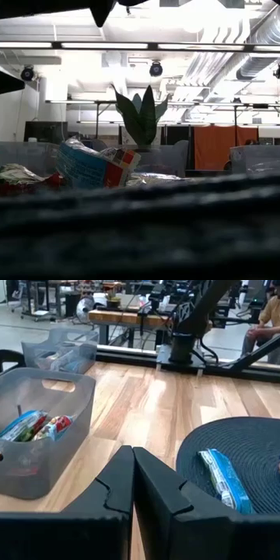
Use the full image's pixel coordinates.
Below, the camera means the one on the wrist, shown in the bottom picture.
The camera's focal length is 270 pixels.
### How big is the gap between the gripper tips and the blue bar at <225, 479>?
~0.231m

